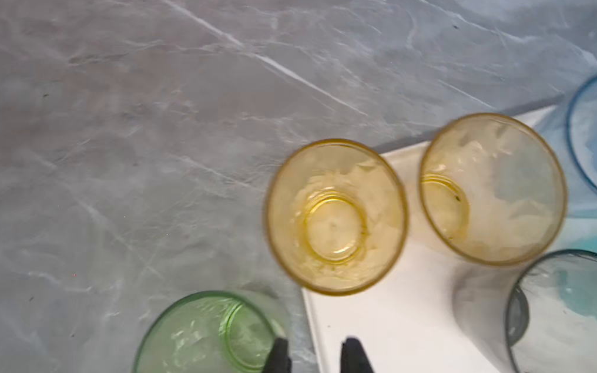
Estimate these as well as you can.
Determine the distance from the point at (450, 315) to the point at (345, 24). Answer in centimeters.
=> ~27.9 centimeters
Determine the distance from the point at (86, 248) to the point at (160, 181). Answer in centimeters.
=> ~8.6 centimeters
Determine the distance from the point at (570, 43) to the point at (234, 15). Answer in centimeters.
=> ~35.0 centimeters
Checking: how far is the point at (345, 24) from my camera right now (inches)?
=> ~15.8 inches
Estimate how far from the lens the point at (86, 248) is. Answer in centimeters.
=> ~38.9 centimeters
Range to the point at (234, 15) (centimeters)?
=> ~41.3 centimeters
